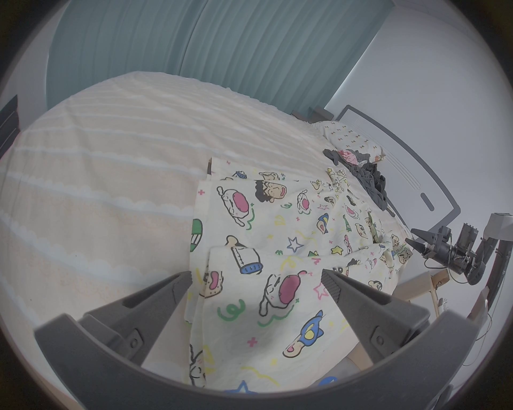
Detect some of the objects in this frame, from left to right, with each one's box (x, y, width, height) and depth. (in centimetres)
white cartoon print blanket: [185, 158, 226, 235], 9.3 cm
white patterned pillow: [312, 121, 72, 45], 90.5 cm
dark gray clothing: [323, 149, 65, 62], 65.7 cm

